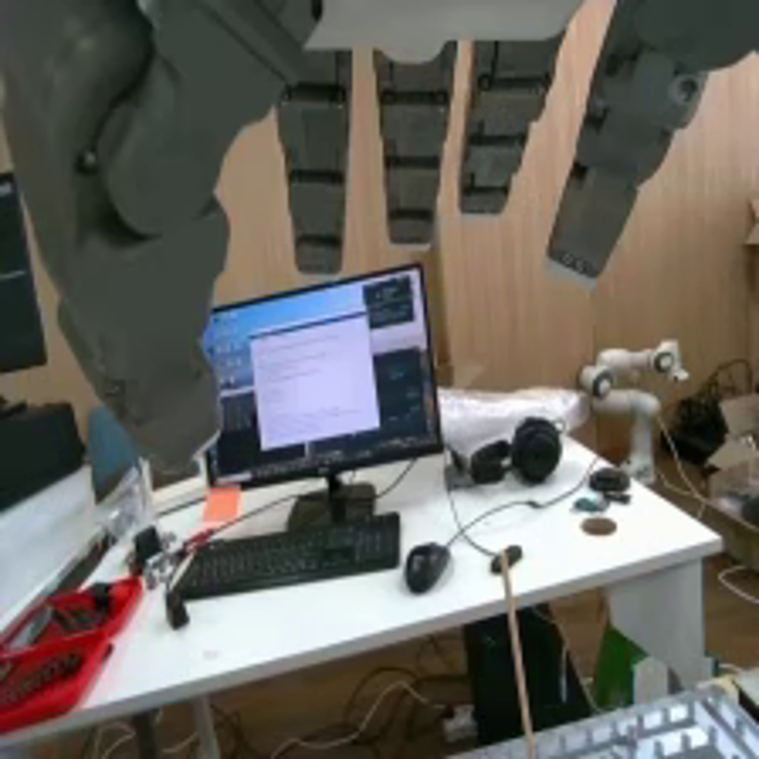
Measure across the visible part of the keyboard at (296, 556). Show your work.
Real size ≈ 43.8 cm
Edges: (182, 576), (399, 539)
Apparent size = sqrt((399 - 182)^2 + (576 - 539)^2) = 220 px
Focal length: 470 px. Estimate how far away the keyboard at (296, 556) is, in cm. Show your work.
Depth = focal length * real size / apparent size = 470 * 43.8 / 220 = 93.6 cm
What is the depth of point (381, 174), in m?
2.69
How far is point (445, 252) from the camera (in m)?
2.55
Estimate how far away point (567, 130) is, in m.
2.56
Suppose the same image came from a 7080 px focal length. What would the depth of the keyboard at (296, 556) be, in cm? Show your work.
Depth = focal length * real size / apparent size = 7080 * 43.8 / 220 = 1409.6 cm
